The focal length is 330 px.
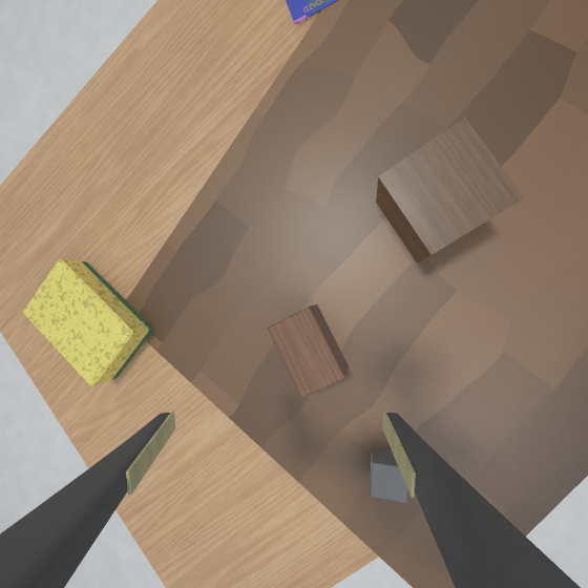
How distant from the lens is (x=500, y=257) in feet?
0.788

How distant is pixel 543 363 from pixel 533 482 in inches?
3.39

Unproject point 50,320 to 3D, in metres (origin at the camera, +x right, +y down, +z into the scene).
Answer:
(-0.217, 0.024, 0.292)

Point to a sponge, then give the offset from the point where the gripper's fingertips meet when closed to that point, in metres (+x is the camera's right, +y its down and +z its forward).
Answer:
(87,321), offset (-0.173, -0.023, 0.162)

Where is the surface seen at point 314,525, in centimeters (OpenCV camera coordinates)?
(1.7, 19.3, 27.3)

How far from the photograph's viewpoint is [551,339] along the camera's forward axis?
0.233m

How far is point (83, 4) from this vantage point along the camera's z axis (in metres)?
1.138

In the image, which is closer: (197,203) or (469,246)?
(469,246)

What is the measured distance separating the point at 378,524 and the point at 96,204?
380 millimetres

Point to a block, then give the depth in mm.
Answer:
(309, 351), 230 mm

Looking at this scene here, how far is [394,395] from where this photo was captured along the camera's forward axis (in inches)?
10.11

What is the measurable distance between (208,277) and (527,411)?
270 mm

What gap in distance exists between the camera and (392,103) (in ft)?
0.841

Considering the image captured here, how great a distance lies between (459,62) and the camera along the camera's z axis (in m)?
0.246

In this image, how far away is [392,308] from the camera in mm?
257

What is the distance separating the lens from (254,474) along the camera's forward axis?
0.932 ft

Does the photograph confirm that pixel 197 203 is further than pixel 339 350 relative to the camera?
Yes

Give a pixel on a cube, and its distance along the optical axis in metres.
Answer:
(444,191), 0.194 metres

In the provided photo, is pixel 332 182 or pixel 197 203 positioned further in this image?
pixel 197 203

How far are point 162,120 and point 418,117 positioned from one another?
0.737 ft
